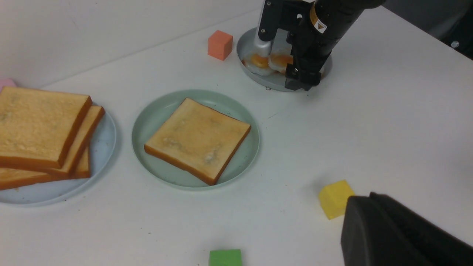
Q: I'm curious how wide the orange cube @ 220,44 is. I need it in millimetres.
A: about 49 millimetres
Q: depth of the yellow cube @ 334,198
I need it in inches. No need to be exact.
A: about 17 inches
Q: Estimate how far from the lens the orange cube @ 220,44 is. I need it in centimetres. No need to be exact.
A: about 61 centimetres
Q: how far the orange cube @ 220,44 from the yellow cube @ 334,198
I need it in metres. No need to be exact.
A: about 0.34 metres
